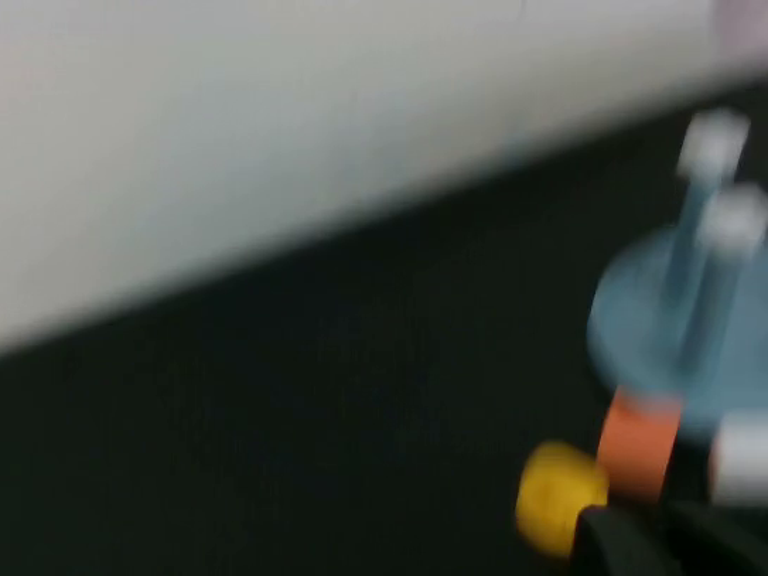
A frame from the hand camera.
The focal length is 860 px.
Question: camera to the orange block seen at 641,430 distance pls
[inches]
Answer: I'd say 18.9 inches.

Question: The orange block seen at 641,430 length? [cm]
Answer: Maybe 5.1 centimeters.

